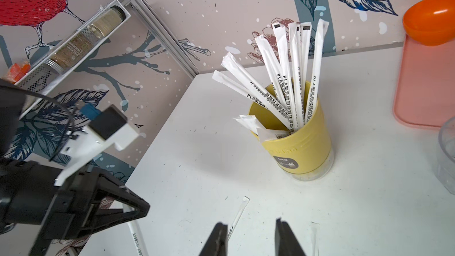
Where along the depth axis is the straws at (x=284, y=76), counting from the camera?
300 mm
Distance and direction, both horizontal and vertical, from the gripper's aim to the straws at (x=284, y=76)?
Right by 53 mm, then up by 12 mm
